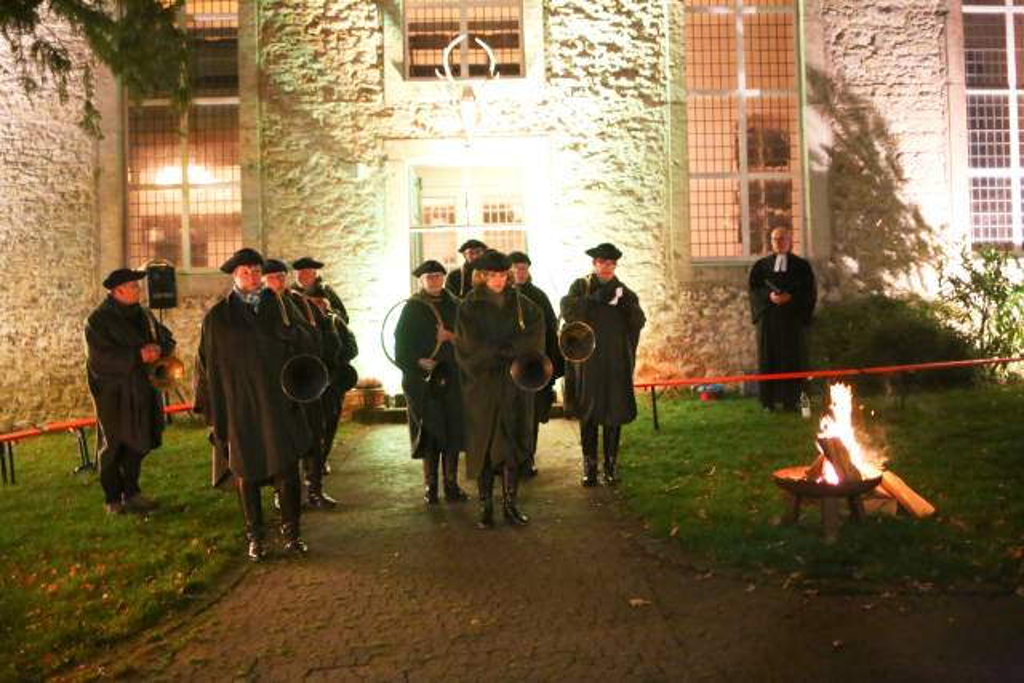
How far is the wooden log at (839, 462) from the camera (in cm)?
591.4
